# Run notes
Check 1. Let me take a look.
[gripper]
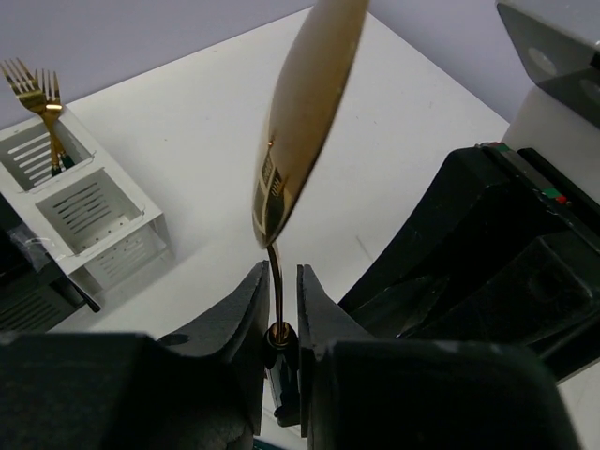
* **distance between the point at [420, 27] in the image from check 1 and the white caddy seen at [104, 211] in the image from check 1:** 79 centimetres.
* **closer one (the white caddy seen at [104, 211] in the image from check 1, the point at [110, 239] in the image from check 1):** The point at [110, 239] in the image from check 1.
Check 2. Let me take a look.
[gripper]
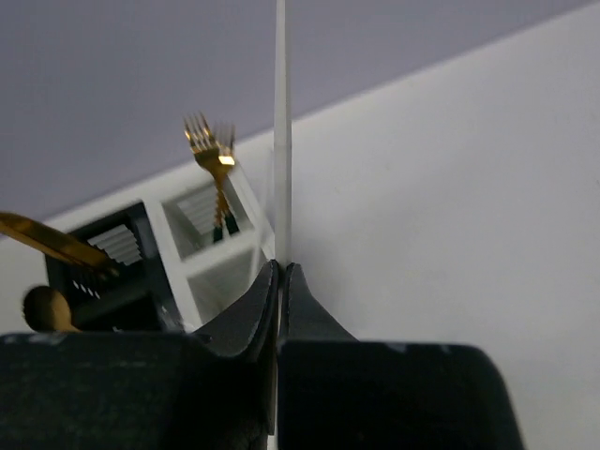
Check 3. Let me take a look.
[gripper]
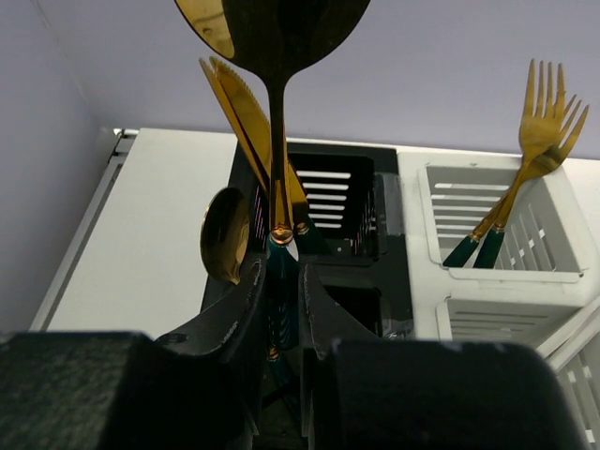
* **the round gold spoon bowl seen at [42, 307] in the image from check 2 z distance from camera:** 30 centimetres.
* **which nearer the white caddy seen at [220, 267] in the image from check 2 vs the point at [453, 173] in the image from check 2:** The white caddy seen at [220, 267] in the image from check 2.
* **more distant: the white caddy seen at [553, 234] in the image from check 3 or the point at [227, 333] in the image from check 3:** The white caddy seen at [553, 234] in the image from check 3.
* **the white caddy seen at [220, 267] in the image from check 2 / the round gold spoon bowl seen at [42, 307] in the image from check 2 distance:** 15 centimetres.
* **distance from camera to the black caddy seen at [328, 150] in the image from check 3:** 24 centimetres.
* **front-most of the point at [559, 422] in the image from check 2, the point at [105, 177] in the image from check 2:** The point at [559, 422] in the image from check 2.
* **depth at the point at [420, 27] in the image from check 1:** 84 centimetres.
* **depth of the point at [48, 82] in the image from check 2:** 38 centimetres.
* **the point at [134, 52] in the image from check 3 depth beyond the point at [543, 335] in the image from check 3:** 15 centimetres.
